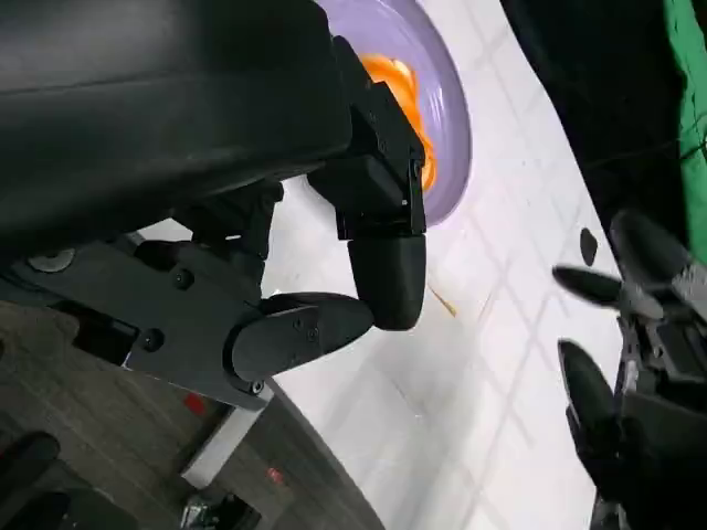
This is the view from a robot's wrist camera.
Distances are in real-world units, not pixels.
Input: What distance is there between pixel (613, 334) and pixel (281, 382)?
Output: 22.6 in.
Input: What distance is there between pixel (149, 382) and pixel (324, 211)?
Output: 33.0 in.
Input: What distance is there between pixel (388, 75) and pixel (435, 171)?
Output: 3.7 in.
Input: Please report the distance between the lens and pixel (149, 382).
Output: 37.4 in.
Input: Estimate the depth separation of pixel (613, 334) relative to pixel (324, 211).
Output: 13.7 in.
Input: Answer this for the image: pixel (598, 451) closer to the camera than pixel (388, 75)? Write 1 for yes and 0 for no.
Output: 1
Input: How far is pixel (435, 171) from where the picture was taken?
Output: 14.3 in.
